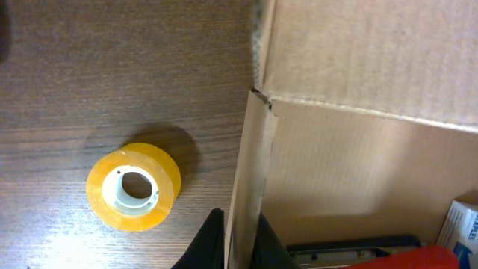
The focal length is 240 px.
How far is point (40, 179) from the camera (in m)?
0.171
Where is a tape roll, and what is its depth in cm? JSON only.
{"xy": [131, 214], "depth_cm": 15.5}
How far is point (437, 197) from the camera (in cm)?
16.2
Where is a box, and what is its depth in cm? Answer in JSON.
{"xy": [357, 161], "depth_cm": 15.8}
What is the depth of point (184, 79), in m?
0.155
